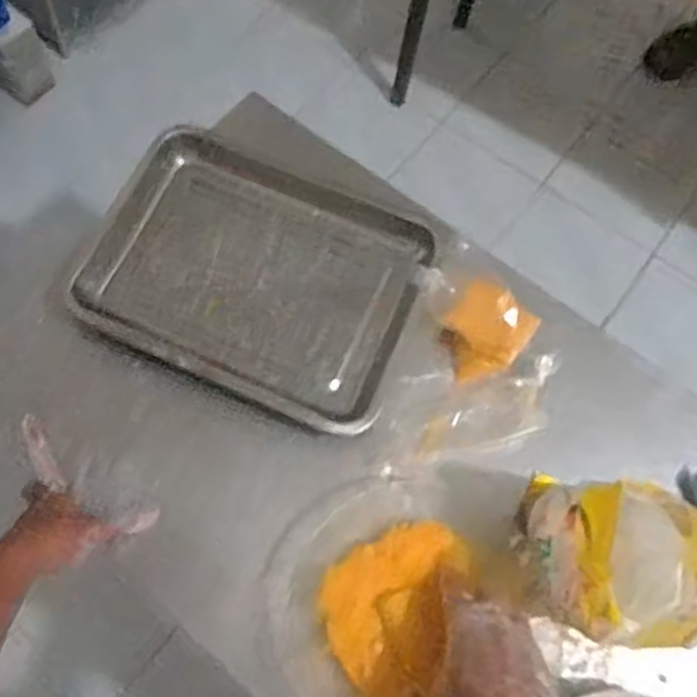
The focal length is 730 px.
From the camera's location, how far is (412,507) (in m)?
0.706

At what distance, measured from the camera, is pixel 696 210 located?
7.091 ft

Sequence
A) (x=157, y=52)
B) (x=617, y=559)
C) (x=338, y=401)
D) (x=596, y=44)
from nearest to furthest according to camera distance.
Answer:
(x=617, y=559) → (x=338, y=401) → (x=596, y=44) → (x=157, y=52)

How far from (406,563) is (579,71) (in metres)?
1.860

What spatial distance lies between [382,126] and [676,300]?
85.0cm

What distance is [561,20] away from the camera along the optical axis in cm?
206.9

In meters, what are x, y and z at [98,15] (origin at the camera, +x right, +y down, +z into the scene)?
(-0.773, -1.028, 2.113)

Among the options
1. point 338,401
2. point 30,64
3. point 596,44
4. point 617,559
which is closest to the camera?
point 617,559

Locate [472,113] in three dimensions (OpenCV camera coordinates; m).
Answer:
(0.324, -0.624, 1.944)

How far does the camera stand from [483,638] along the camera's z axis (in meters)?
0.589

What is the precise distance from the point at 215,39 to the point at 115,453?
2107 mm

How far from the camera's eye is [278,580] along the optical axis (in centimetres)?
68.1

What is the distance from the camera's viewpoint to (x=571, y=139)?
221.1 centimetres

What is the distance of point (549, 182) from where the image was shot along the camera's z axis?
1897mm

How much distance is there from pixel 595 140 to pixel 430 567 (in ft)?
6.062

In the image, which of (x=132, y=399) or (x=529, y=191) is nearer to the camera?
(x=132, y=399)

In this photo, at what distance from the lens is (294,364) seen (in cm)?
76.5

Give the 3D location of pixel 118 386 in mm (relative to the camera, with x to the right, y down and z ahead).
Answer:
(-235, 38, 731)

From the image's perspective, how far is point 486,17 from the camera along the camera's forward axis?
6.680ft

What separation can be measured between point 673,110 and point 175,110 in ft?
5.062

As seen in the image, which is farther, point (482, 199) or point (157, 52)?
point (157, 52)

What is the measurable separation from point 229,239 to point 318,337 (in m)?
0.151
